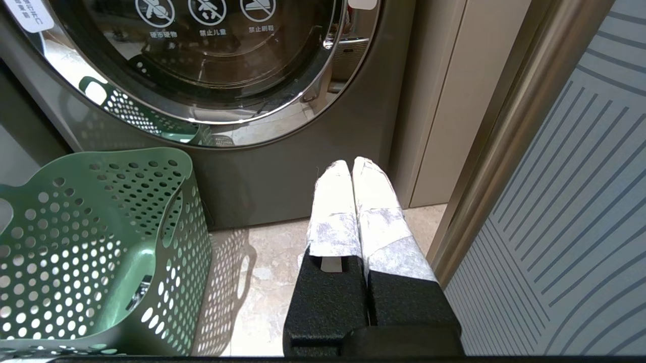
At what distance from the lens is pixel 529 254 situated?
0.321 m

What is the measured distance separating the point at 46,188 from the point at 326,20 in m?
0.600

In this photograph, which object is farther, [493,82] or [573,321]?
[493,82]

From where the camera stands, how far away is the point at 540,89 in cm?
27.7

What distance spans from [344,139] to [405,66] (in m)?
0.195

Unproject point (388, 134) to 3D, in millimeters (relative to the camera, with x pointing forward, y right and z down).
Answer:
(747, 149, -107)

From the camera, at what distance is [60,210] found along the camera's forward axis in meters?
0.633

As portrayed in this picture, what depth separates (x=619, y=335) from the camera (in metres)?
0.236

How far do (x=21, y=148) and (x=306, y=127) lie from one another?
0.552 m

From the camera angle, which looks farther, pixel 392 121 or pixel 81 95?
pixel 392 121

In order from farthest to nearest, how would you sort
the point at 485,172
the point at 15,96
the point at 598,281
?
the point at 15,96, the point at 485,172, the point at 598,281

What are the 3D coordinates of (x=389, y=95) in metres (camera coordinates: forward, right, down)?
(0.658, 0.133, -0.175)

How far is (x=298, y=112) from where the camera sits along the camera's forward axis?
0.619 metres

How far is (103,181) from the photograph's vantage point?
68.2 centimetres

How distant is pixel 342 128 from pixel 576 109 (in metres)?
0.468

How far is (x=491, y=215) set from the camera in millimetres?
378

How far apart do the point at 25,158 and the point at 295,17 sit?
0.601 metres

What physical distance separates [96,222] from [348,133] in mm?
589

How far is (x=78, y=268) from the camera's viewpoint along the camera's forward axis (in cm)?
66.7

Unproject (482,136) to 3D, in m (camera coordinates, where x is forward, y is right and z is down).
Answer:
(0.333, 0.163, -0.046)

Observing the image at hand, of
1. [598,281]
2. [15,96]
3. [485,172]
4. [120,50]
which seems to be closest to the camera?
[598,281]

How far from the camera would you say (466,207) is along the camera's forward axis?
1.258 ft

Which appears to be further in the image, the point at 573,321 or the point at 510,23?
the point at 510,23
